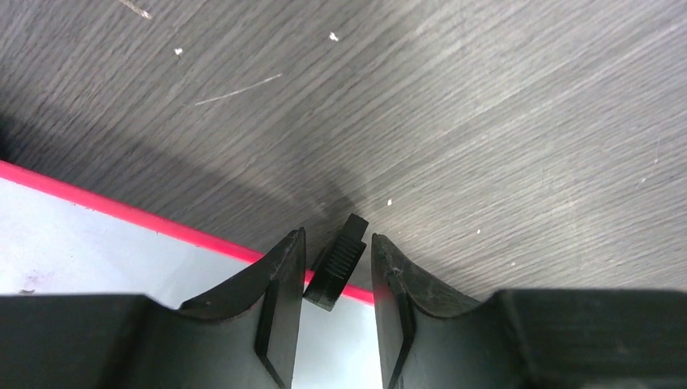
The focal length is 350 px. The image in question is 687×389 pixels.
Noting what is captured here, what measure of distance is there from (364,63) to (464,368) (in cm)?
10.5

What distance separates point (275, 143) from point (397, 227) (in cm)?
6.8

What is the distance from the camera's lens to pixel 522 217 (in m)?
0.158

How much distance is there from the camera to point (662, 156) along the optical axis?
13.7cm

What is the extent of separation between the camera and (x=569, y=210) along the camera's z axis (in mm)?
154

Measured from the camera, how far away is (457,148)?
0.460 feet

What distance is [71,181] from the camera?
0.531 ft

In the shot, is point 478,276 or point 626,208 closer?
point 626,208

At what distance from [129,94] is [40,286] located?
153 mm

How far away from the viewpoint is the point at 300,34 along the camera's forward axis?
0.389ft

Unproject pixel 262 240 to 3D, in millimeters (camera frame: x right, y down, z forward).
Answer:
(-40, 22, 177)

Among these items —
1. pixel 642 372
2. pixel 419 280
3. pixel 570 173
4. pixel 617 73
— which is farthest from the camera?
pixel 570 173

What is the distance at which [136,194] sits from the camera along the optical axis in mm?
164

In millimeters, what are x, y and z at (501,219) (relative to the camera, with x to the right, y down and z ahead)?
(72, 10, 160)

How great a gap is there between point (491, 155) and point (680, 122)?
67 mm

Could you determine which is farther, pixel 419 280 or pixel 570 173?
pixel 570 173

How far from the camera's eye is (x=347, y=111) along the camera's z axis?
13.4 cm

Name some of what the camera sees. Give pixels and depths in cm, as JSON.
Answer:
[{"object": "board", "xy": [82, 252], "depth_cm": 18.9}, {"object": "small black ribbed clip", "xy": [336, 267], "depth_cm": 14.4}]
